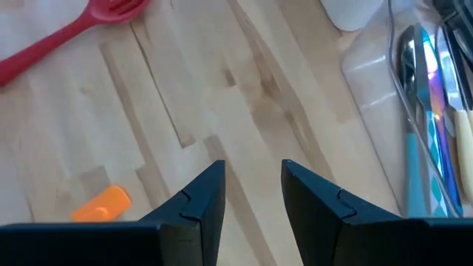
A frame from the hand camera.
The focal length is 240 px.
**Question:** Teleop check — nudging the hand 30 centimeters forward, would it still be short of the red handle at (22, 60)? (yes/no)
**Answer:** No.

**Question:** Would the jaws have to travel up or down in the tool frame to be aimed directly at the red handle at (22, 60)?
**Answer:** Up.

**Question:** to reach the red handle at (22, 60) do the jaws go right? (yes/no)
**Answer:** No.

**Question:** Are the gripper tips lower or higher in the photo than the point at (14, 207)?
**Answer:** Higher.

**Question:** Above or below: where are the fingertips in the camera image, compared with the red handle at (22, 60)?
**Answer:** Below.

